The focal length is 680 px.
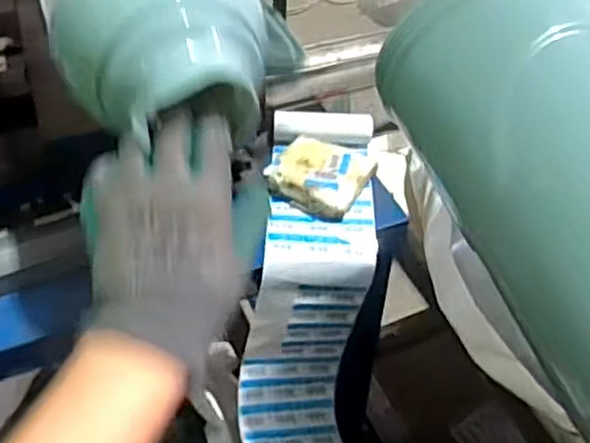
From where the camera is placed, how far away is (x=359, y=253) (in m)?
0.679

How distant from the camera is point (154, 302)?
0.372 meters

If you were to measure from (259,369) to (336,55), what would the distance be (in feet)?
1.167

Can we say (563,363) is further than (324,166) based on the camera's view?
No

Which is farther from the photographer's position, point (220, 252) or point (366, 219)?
point (366, 219)

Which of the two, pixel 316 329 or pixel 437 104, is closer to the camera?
pixel 437 104

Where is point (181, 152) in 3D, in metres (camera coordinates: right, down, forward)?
(-0.067, -0.042, 0.396)

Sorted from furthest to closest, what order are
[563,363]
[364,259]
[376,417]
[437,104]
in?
[376,417]
[364,259]
[437,104]
[563,363]

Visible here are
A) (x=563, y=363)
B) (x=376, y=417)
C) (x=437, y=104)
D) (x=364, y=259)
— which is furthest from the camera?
(x=376, y=417)

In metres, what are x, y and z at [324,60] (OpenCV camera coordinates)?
(0.034, -0.185, 0.763)

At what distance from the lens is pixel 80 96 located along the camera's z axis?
430 mm

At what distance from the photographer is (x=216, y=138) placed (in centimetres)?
41.1

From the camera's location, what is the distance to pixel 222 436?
0.833 m

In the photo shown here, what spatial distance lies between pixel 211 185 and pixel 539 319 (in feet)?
0.645

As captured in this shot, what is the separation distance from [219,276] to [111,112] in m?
0.124

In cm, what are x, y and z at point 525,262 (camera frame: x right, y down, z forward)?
(12.7, 2.2, 37.9)

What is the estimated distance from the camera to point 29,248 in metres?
0.637

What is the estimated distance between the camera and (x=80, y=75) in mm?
423

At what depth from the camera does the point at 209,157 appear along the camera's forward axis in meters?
0.401

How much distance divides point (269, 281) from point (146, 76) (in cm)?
31.1

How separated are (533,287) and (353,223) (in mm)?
332

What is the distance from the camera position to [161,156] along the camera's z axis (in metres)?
0.393

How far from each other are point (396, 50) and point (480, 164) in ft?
0.322
